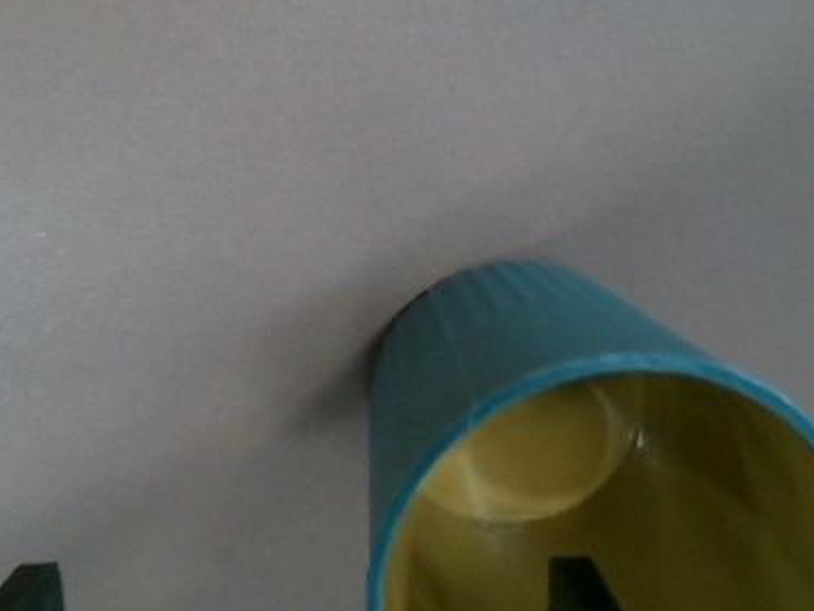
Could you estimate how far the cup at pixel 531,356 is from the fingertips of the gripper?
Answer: 66 millimeters
